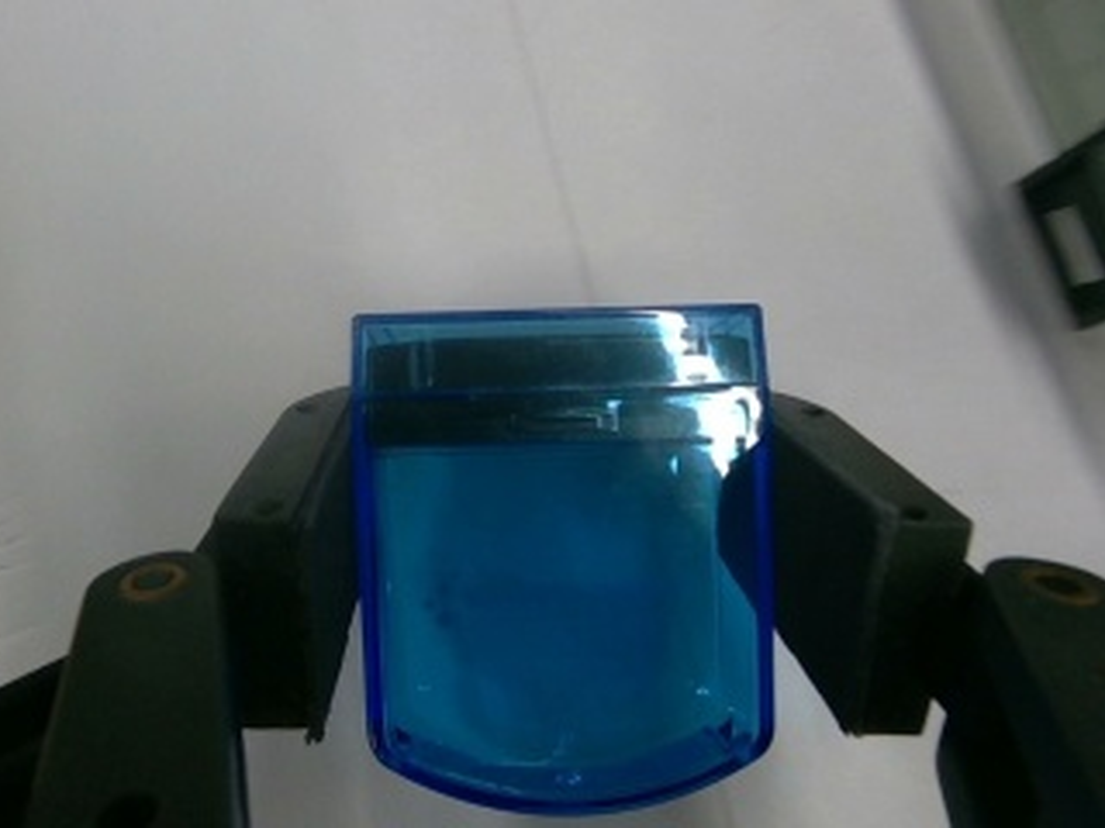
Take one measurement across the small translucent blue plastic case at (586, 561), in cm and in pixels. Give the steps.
Real span: about 4.7 cm
Endpoints: (363, 566), (767, 557)
Apparent span = sqrt((767 - 363)^2 + (566 - 557)^2) = 404 px
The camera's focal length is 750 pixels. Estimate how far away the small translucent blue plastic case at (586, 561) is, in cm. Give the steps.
Distance = focal length * real span / apparent span = 750 * 4.7 / 404 = 8.7 cm
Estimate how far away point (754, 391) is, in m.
0.09
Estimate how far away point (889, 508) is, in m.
0.07
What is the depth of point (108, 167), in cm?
15.4
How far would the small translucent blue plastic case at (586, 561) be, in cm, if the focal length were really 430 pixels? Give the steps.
Distance = focal length * real span / apparent span = 430 * 4.7 / 404 = 5.0 cm
